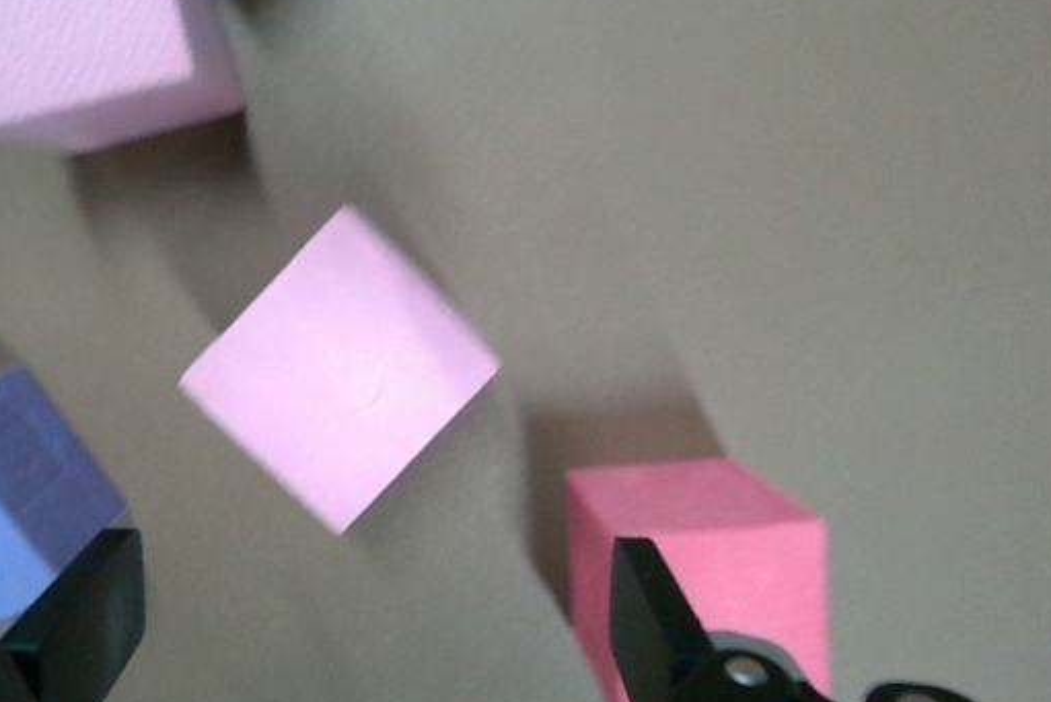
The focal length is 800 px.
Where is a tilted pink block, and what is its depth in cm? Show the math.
Location: (342, 367)
Edge pixels: (256, 459), (428, 280)
Size in the image = √((428 - 256)² + (459 - 280)²) = 248 px
True size ≈ 6.6 cm
Depth = focal length × true size / size in the image = 800 × 6.6 / 248 = 21.3 cm
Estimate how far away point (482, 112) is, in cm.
26.6
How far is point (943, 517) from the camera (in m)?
0.283
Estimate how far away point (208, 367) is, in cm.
20.9
